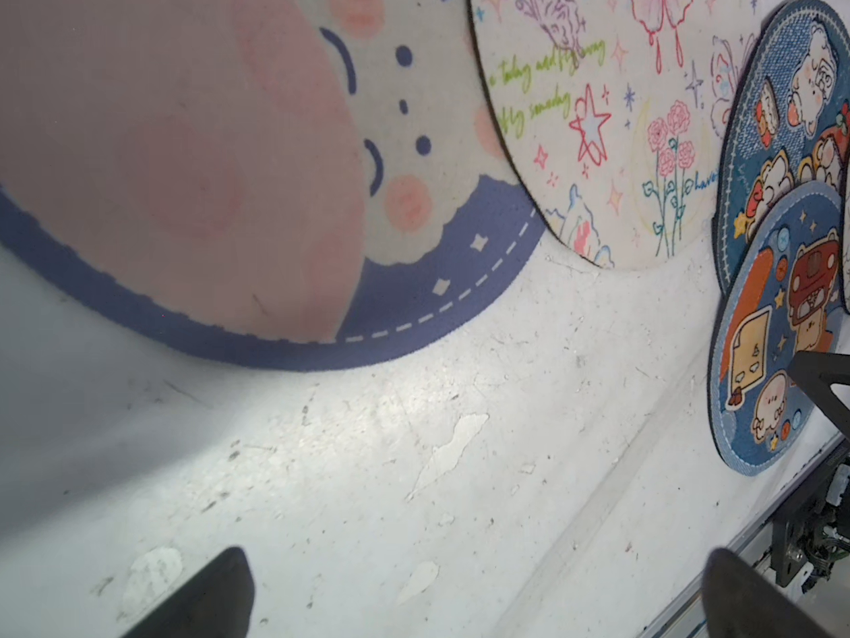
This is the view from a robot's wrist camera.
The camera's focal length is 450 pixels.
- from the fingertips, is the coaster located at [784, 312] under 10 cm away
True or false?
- false
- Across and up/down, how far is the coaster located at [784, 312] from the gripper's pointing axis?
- right 18.9 cm and down 4.0 cm
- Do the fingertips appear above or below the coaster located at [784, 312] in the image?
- below
